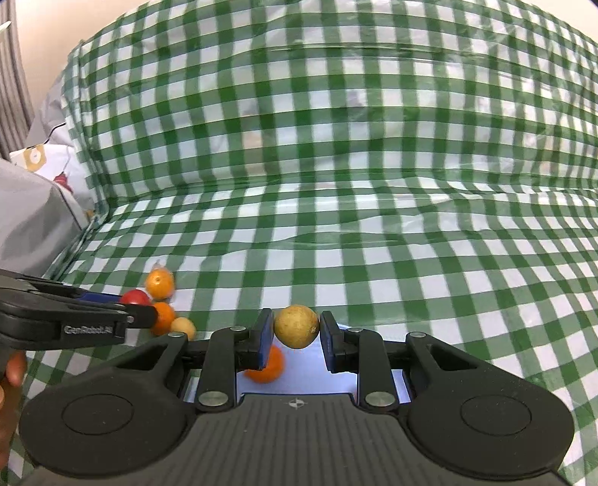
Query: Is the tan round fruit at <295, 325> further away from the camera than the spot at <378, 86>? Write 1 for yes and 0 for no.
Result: 0
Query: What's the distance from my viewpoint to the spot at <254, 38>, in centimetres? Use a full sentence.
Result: In this image, the depth of the spot at <254, 38> is roughly 37.5 centimetres.
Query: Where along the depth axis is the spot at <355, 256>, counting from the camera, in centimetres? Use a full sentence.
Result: The camera sees the spot at <355, 256> at a depth of 35.0 centimetres.
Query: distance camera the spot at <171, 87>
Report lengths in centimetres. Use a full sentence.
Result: In camera coordinates, the spot at <171, 87> has a depth of 40.9 centimetres.
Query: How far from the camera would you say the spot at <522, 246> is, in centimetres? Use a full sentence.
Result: In this image, the depth of the spot at <522, 246> is roughly 32.6 centimetres.
